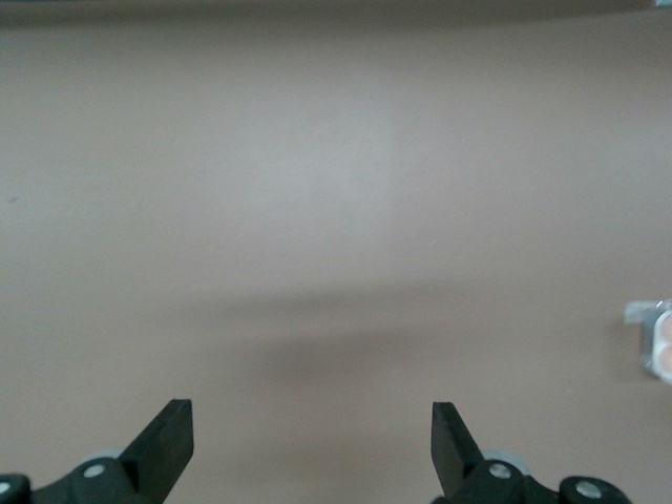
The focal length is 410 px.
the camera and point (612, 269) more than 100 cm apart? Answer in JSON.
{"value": false}
